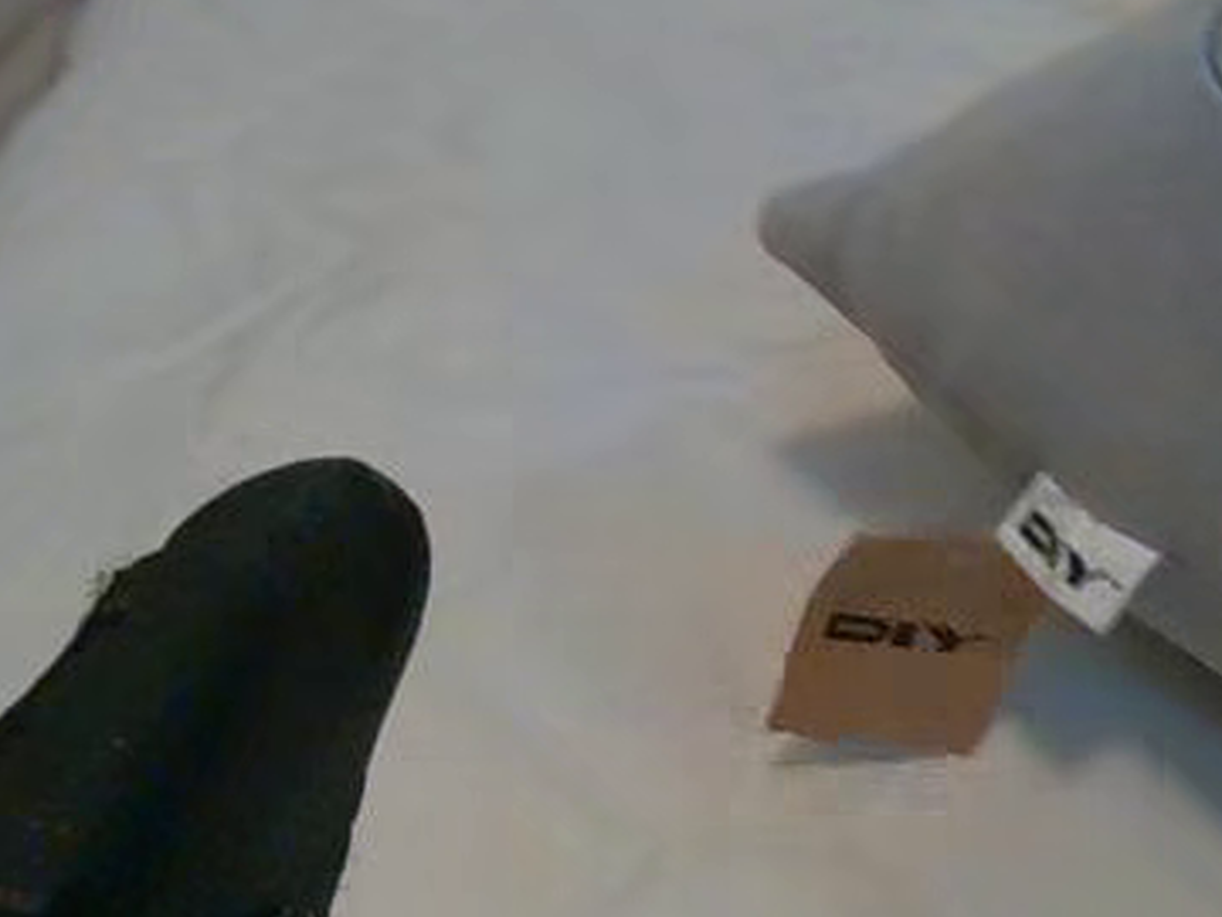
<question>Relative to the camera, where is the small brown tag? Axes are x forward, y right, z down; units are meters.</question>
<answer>(0.248, 0.031, 0.034)</answer>
